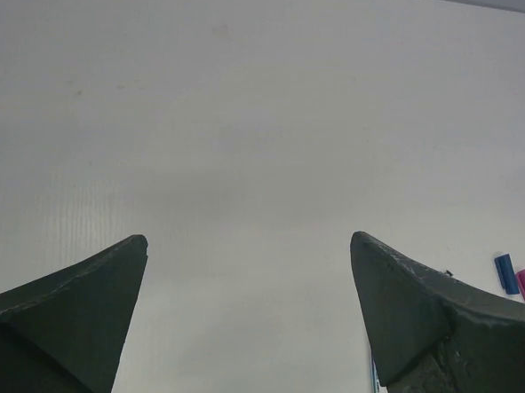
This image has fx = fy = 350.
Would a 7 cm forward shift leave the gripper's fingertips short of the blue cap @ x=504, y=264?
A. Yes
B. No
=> A
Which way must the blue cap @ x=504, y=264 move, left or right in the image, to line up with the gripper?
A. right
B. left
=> B
